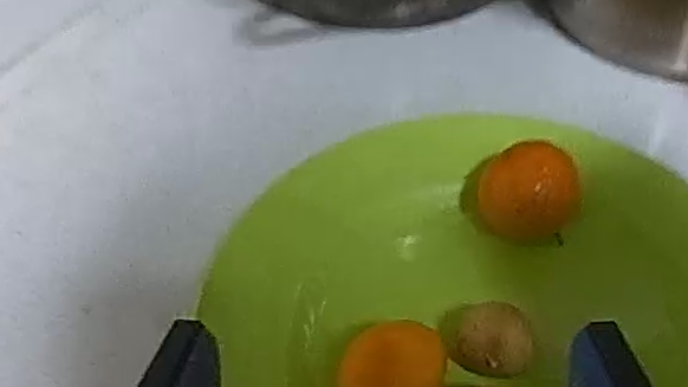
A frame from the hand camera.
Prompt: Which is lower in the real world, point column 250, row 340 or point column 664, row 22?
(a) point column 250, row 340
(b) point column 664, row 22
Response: a

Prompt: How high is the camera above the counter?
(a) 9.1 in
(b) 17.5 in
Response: a

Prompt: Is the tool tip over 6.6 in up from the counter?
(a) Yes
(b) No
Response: b

